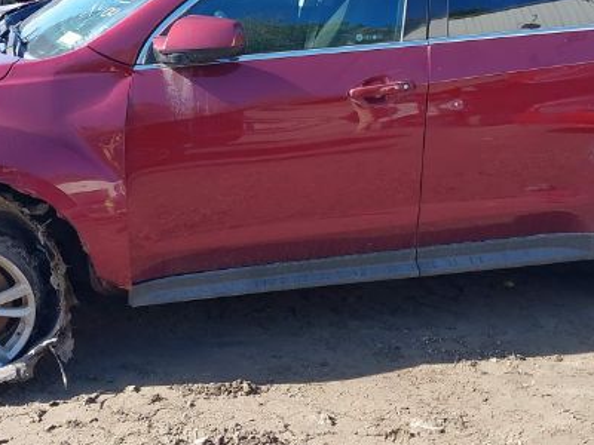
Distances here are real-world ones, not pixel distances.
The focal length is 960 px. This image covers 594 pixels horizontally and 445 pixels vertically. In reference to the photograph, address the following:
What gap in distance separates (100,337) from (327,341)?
1.02 metres

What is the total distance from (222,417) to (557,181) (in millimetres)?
1782

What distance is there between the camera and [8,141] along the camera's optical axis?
11.8 feet

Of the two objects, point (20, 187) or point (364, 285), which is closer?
point (20, 187)

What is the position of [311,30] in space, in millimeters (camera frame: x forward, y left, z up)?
(3904, -58, 796)

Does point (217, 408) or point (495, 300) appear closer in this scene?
point (217, 408)

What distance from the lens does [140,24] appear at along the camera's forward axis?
12.4 ft

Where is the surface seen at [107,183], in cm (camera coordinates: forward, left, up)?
(371, 73, 15)

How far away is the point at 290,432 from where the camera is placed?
3601 mm

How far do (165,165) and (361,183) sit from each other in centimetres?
82

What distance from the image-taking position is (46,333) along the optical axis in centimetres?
387

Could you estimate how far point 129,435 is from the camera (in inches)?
141

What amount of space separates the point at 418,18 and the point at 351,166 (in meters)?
0.70

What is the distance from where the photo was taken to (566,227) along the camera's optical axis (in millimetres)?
4320

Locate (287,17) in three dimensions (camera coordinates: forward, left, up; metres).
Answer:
(3.90, 0.04, 0.85)

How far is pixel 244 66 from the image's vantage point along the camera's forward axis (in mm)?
3788

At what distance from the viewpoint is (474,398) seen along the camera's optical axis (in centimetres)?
384

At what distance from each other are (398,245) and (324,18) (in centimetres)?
103

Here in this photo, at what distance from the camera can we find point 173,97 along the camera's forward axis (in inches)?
147

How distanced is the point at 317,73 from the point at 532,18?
1022 mm
